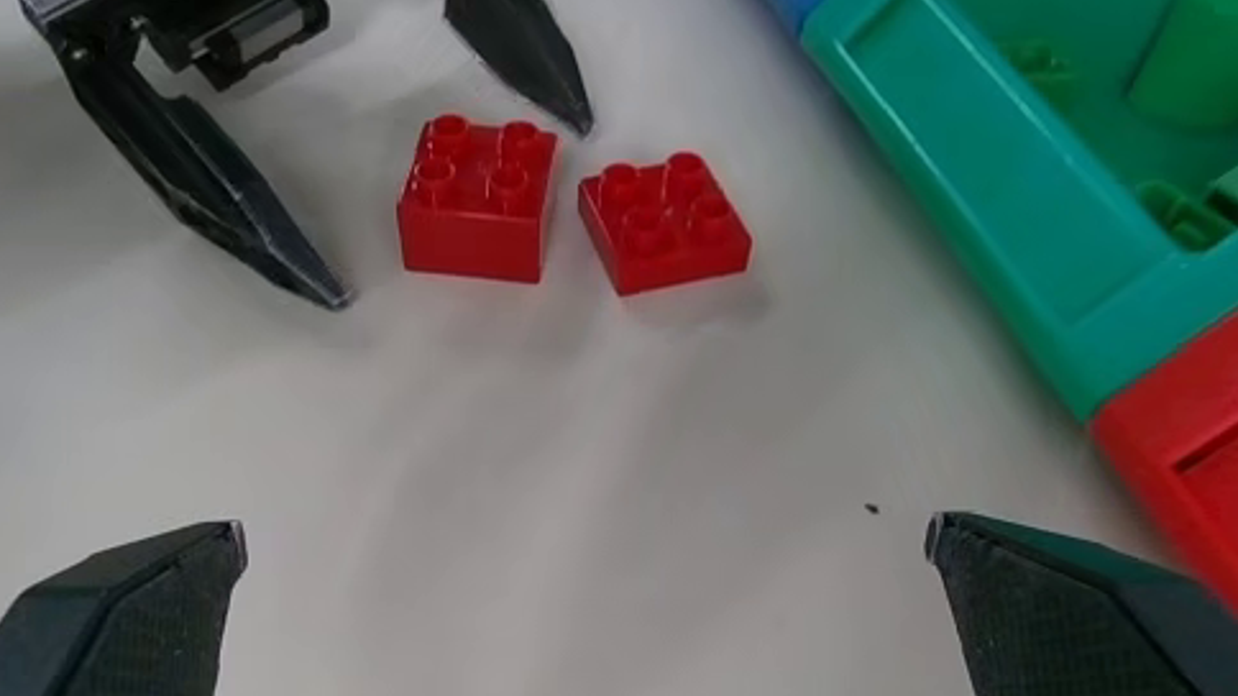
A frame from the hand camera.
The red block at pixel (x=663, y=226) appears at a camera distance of 9 in.
